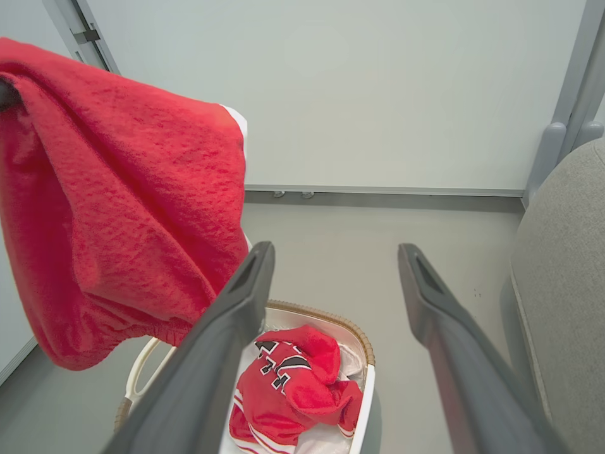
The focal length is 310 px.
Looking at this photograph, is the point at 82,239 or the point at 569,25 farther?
the point at 569,25

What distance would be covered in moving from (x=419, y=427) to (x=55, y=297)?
46.3 cm

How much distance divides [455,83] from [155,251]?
599 mm

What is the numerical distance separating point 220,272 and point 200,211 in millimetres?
48

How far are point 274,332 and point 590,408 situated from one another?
0.341 metres

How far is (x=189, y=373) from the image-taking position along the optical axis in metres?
0.066

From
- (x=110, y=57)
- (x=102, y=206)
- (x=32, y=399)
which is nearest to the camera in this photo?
(x=102, y=206)

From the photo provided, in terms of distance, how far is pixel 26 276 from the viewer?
0.188 metres

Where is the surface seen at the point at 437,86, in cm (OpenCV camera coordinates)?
(26.0, -27.1, 57.5)

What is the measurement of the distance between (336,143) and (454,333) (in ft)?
2.243

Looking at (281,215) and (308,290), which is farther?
(281,215)

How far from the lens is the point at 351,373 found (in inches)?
16.03

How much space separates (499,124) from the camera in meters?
0.587

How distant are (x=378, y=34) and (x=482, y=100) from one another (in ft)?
0.763

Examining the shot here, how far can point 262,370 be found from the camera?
405mm

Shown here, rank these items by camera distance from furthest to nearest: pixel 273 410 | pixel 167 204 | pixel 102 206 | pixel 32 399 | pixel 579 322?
pixel 32 399
pixel 273 410
pixel 579 322
pixel 167 204
pixel 102 206

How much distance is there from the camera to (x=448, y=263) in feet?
2.086

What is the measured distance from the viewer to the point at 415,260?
0.317ft

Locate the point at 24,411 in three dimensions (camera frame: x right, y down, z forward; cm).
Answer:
(-50.8, 33.7, 57.4)

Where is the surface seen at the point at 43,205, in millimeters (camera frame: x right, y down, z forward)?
(-150, -13, 186)

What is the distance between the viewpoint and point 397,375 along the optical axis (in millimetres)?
491

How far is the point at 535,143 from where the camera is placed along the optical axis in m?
0.588
